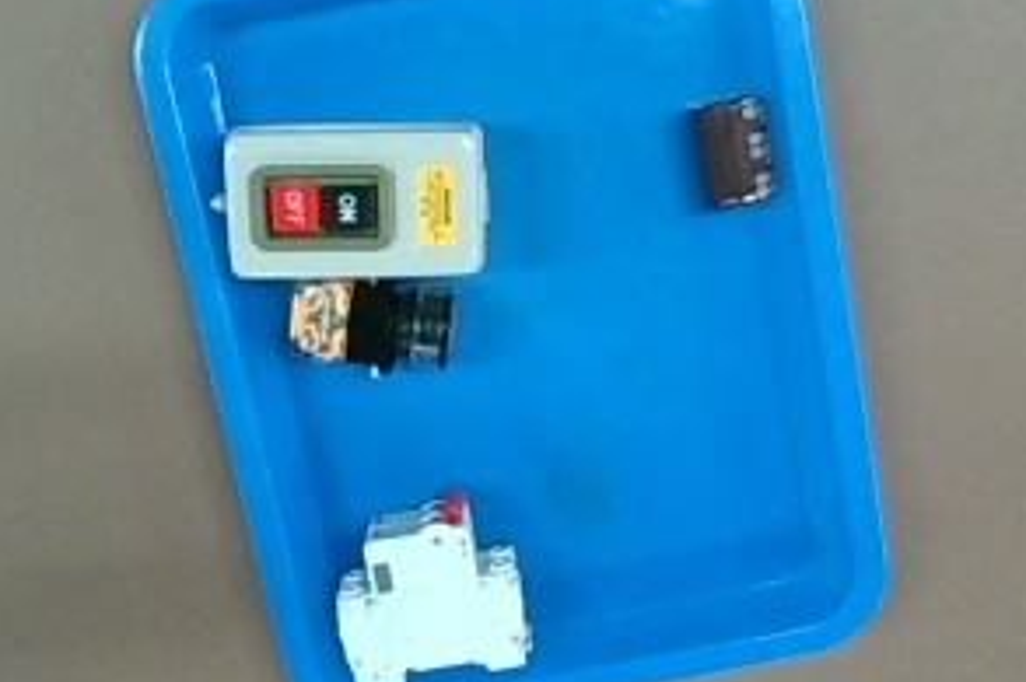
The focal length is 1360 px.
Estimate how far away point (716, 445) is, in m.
0.606
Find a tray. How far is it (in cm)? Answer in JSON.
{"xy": [642, 410], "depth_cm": 60.2}
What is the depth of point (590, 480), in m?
0.609
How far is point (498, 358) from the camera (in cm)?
59.6
